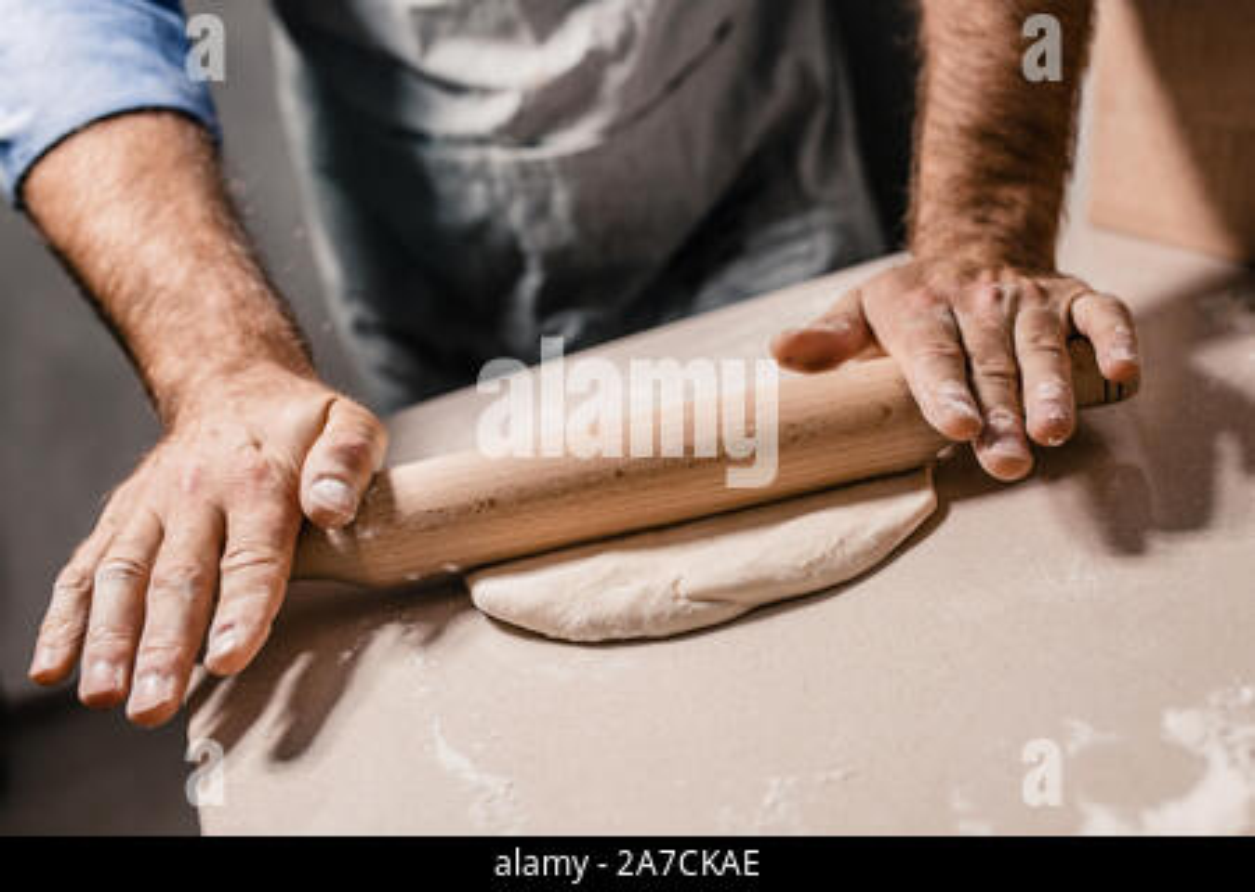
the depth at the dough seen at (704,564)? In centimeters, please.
73.1 centimeters
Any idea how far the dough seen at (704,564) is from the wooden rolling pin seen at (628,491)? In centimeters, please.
4.9 centimeters
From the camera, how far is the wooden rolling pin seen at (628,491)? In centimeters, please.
73.9 centimeters
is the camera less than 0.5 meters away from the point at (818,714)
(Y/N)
N
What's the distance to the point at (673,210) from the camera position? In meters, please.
1.046 meters
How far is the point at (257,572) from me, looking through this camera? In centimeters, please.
71.9 centimeters
